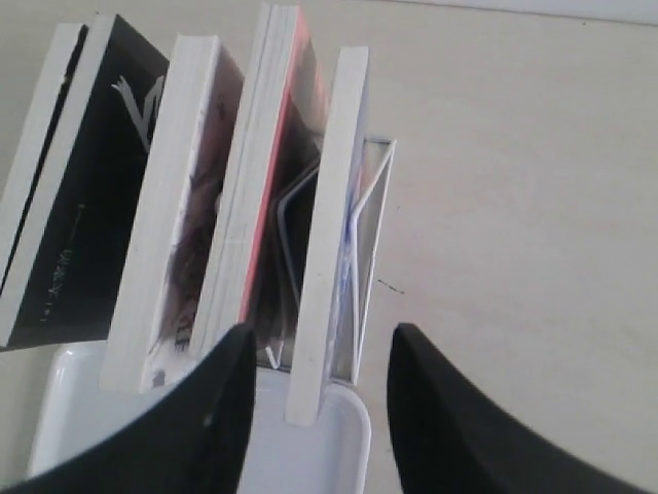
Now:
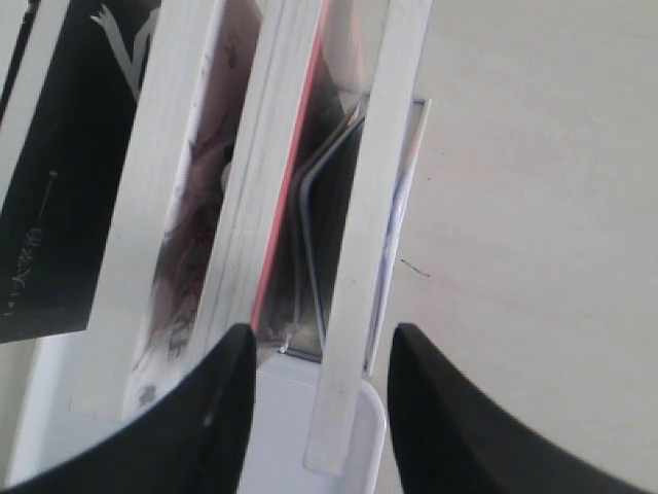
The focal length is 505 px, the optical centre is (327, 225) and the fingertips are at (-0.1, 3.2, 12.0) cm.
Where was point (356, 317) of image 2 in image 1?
[321, 302]
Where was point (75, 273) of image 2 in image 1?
[96, 288]
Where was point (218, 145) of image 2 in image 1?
[212, 180]
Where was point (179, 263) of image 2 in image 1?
[183, 272]
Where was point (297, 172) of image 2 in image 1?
[275, 197]
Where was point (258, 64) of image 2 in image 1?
[241, 114]
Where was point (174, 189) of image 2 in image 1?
[178, 212]
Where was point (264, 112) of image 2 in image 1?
[246, 150]
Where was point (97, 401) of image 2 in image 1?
[119, 381]
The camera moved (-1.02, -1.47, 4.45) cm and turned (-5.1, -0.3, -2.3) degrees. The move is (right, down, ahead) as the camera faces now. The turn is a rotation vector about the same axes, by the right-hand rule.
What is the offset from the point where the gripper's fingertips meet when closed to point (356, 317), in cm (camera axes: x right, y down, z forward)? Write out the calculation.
In image 1: (321, 302)
Lens distortion: small
With the camera's turn undone = (321, 302) rotated by (5.1, 0.3, 2.3) degrees = (322, 256)
Disparity in y = 256 - 317 = -61 px
Pixels from centre = 256 - 225 = 31 px
Depth = (focal length * move down - pixels from centre * move ahead) / disparity = (505 * (-1.47) - 31 * 4.45) / (-61) = (-742.35 - 137.95) / (-61) = -880.3 / (-61) = 14.4 cm
Right of the camera = (x - centre x) * depth / focal length = (356 - 327) * 14.4 / 505 = 0.8 cm
Down from the camera = (y - centre y) * depth / focal length = (317 - 225) * 14.4 / 505 = 2.6 cm
Offset = (right, down, depth) - fingertips = (0.8, 2.6, 14.4) - (-0.1, 3.2, 12.0) = (0.9, -0.6, 2.4) cm
Between the fingers? no
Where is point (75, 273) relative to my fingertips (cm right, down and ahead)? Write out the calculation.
In image 1: (96, 288)
Lens distortion: small
With the camera's turn undone = (96, 288) rotated by (5.1, 0.3, 2.3) degrees = (99, 233)
Disparity in y = 233 - 273 = -40 px
Pixels from centre = 233 - 225 = 8 px
Depth = (focal length * move down - pixels from centre * move ahead) / disparity = (505 * (-1.47) - 8 * 4.45) / (-40) = (-742.35 - 35.6) / (-40) = -777.95 / (-40) = 19.4 cm
Right of the camera = (x - centre x) * depth / focal length = (75 - 327) * 19.4 / 505 = -9.7 cm
Down from the camera = (y - centre y) * depth / focal length = (273 - 225) * 19.4 / 505 = 1.8 cm
Offset = (right, down, depth) - fingertips = (-9.7, 1.8, 19.4) - (-0.1, 3.2, 12.0) = (-9.6, -1.4, 7.4) cm
Between the fingers? no
